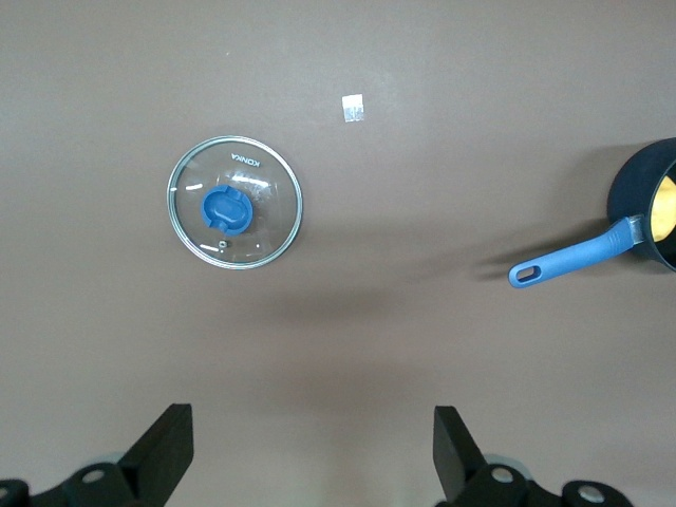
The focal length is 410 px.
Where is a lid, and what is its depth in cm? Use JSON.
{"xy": [233, 192], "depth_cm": 47.7}
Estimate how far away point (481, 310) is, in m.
0.571
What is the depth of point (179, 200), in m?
0.525
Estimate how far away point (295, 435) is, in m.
0.616
